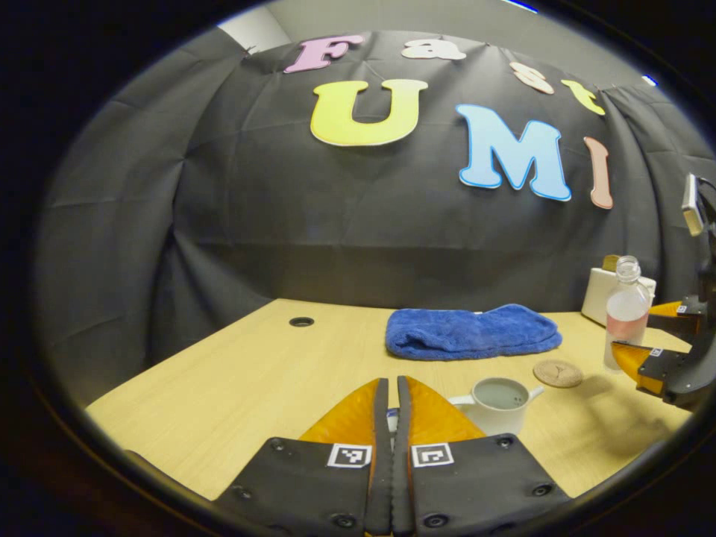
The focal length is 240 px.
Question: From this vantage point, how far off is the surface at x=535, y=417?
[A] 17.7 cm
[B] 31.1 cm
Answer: [A] 17.7 cm

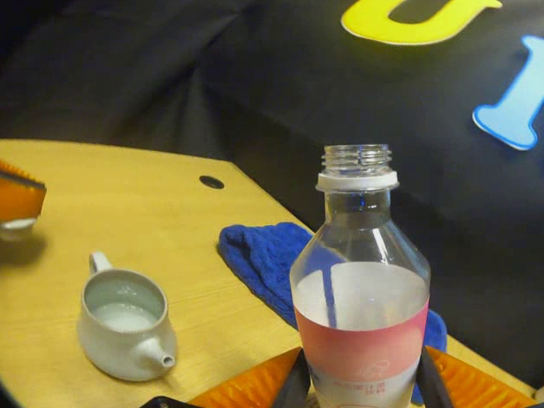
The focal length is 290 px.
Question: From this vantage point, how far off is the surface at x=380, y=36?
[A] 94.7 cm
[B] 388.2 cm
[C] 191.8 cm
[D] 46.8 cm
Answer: [D] 46.8 cm

